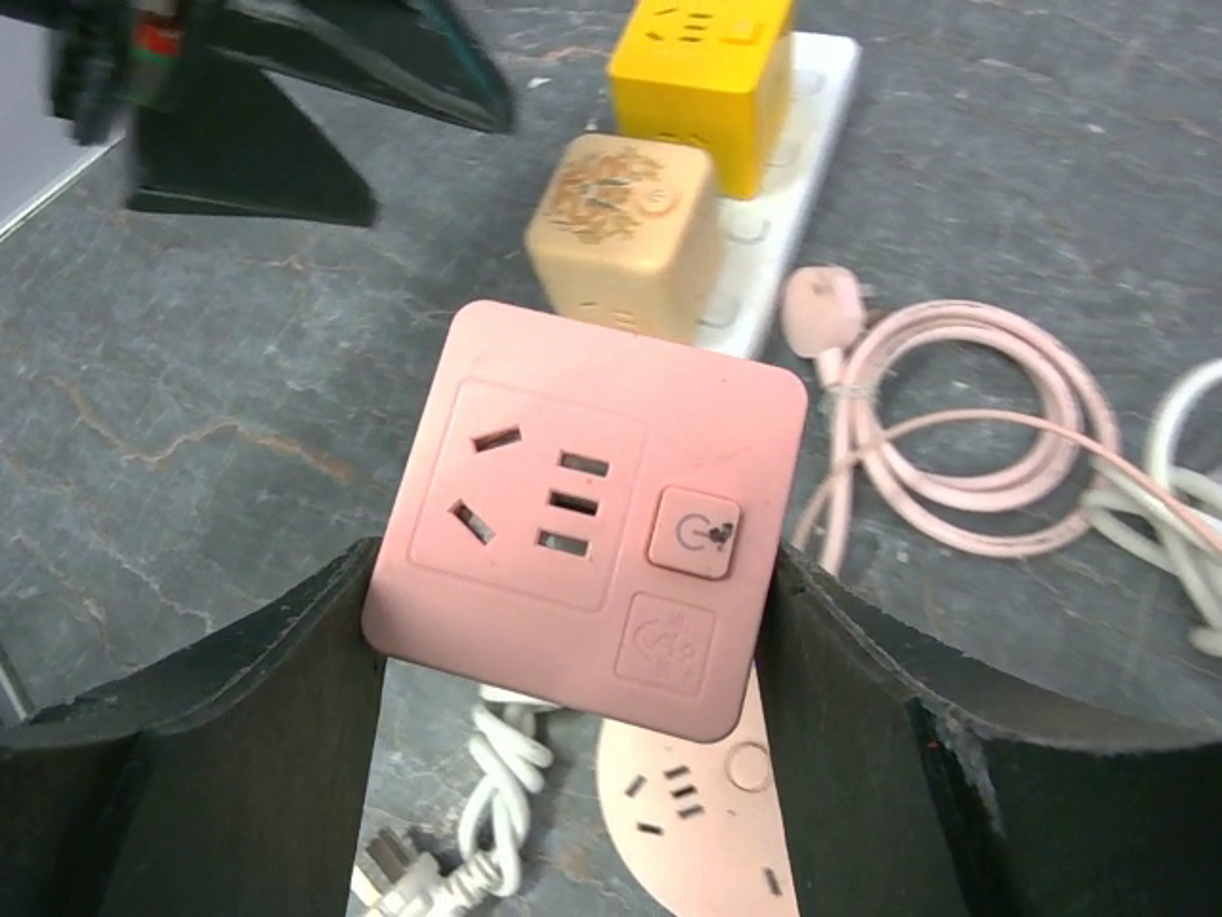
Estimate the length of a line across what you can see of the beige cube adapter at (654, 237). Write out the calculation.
True span: about 7.2 cm
Edge pixels: (536, 212), (721, 252)
Span in the image = sqrt((721 - 536)^2 + (252 - 212)^2) = 189 px
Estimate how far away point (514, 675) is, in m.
0.122
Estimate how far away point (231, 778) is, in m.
0.078
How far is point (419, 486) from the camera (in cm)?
12.8
